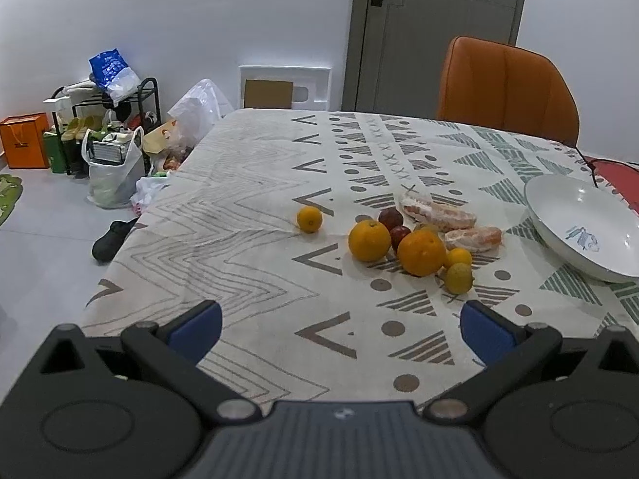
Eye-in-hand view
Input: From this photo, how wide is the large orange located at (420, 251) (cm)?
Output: 4.2 cm
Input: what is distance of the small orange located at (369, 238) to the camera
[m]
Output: That's 0.317 m.
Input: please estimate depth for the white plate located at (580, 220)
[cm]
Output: 41.7 cm from the camera.
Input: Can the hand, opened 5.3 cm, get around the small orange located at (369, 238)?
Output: Yes.
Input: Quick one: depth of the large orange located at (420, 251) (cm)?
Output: 30.5 cm or so.
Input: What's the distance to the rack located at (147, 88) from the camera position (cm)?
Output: About 162.0 cm.
